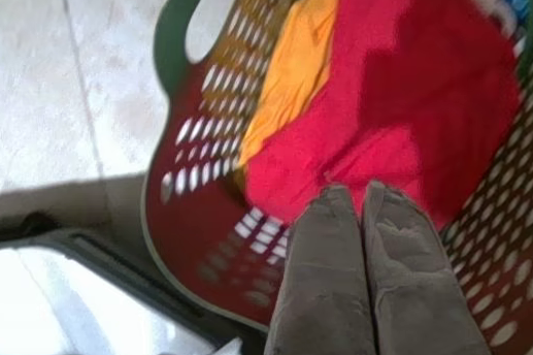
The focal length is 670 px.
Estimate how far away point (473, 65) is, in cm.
60.4
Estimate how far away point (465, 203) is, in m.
0.652
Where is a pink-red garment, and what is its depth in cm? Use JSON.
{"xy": [404, 123], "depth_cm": 59.3}
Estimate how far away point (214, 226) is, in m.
0.543
